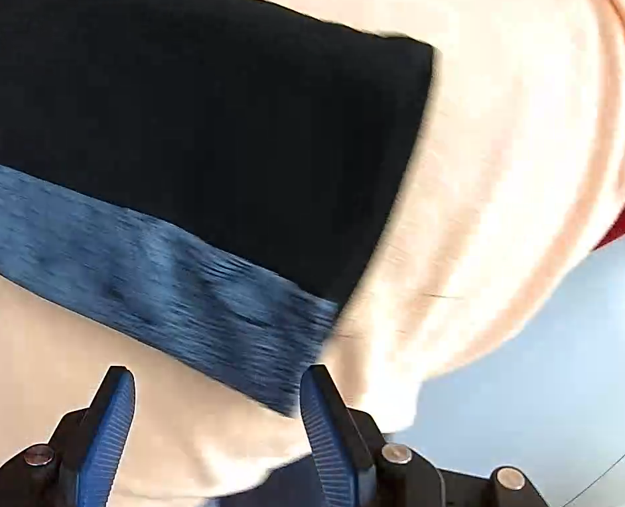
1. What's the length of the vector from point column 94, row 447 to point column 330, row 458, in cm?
5.3
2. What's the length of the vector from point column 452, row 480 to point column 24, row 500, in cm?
8.6
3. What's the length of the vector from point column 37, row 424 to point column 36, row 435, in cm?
0.8
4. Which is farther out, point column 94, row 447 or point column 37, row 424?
point column 37, row 424
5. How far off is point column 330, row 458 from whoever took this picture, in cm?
8.5
